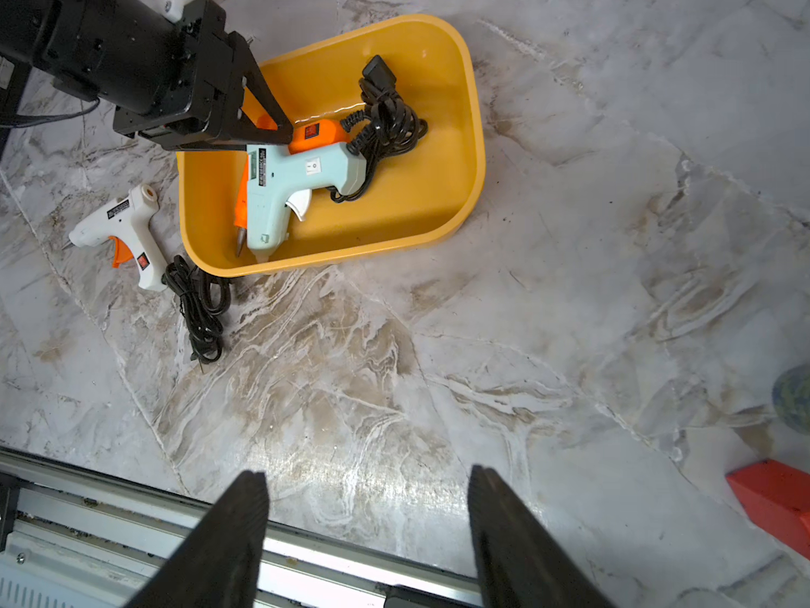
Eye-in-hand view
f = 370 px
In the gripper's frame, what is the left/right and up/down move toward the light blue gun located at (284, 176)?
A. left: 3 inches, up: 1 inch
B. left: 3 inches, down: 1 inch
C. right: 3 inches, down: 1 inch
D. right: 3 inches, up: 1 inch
A
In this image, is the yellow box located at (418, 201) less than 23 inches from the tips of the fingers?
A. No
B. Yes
B
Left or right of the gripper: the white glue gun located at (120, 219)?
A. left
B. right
A
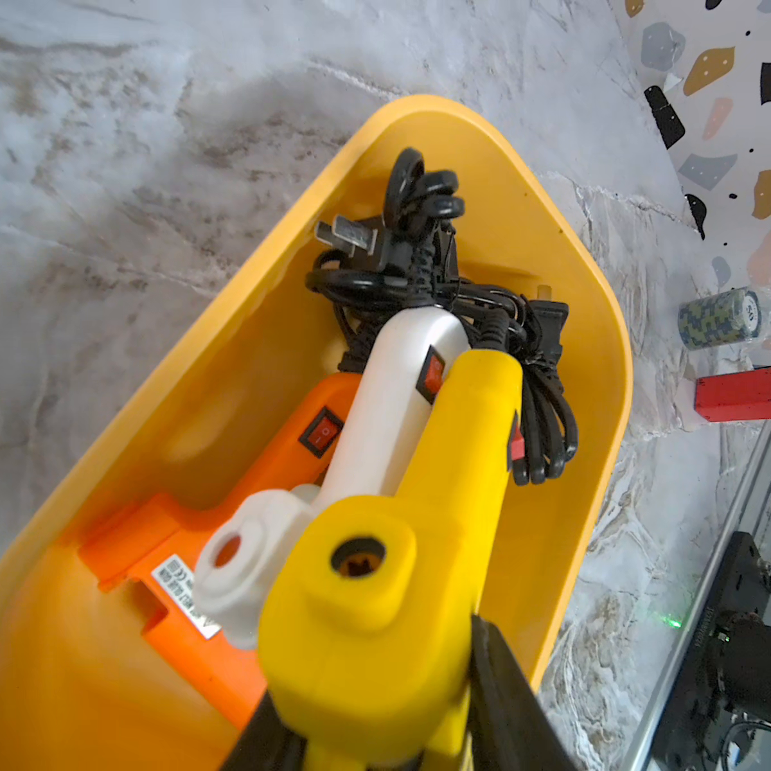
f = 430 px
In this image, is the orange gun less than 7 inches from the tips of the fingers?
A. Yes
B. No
A
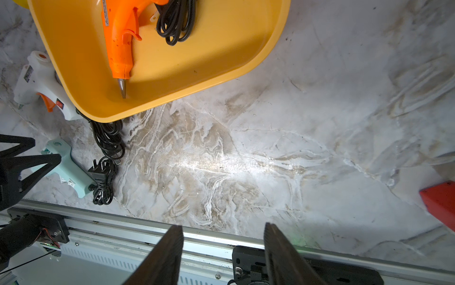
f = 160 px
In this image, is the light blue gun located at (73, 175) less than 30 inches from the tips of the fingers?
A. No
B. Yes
B
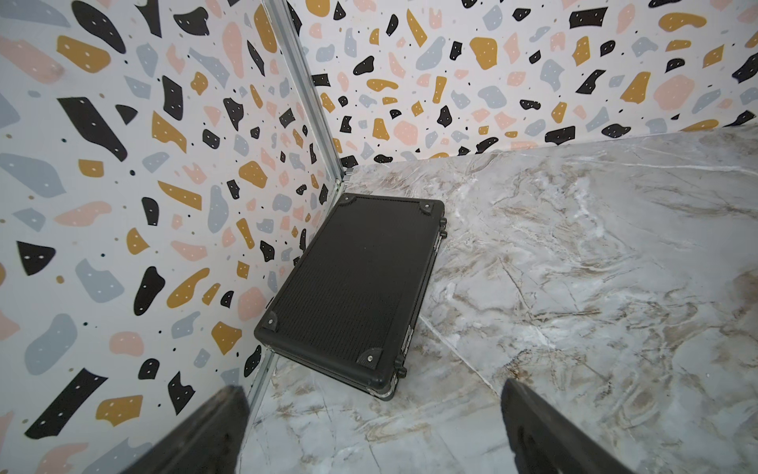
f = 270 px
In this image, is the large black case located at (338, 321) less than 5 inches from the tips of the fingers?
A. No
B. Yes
A
